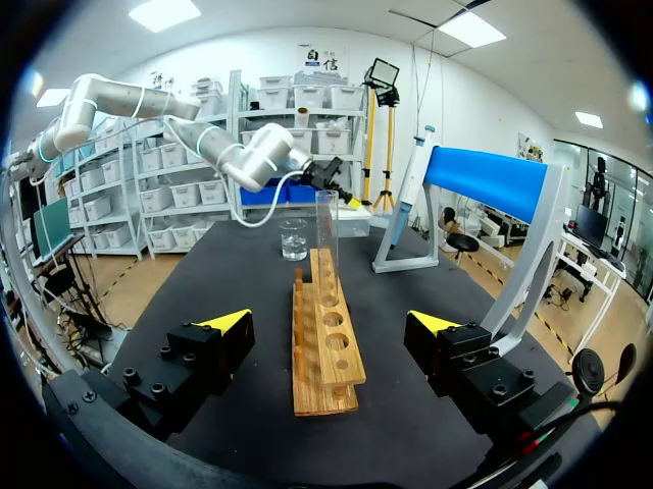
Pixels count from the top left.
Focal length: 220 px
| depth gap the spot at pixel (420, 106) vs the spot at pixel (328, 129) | 1.7 feet |
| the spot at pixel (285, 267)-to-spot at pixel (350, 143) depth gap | 5.3 feet |
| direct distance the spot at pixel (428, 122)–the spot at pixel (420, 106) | 0.8 feet |
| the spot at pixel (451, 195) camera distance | 8.6 feet |
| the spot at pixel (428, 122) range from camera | 7.5 feet |
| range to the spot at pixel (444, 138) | 7.8 feet |
